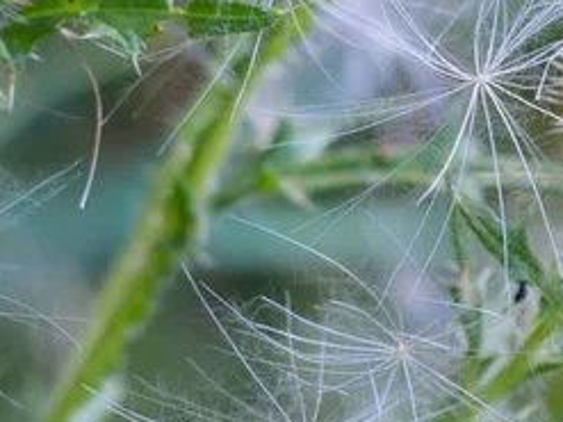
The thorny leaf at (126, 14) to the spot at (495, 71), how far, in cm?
Just about 3.8 cm.
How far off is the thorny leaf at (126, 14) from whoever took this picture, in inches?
Maybe 7.9 in.
